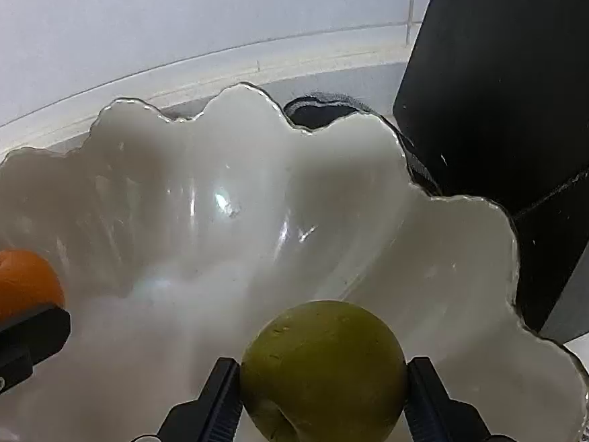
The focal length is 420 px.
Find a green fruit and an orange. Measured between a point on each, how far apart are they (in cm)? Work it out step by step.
Green fruit: at (325, 370), depth ≈ 10.0 cm
Orange: at (8, 282), depth ≈ 11.2 cm
Gap across the image ≈ 11.0 cm
Depth gap = 11.2 - 10.0 = 1.2 cm
Distance = sqrt(gap across the image^2 + depth gap^2) = sqrt(11.0^2 + 1.2^2) = 11.1 cm
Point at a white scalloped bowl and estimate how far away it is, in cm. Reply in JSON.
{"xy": [180, 233], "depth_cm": 19.4}
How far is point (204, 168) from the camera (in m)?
0.18
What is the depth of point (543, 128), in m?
0.11
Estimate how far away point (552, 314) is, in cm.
14.2
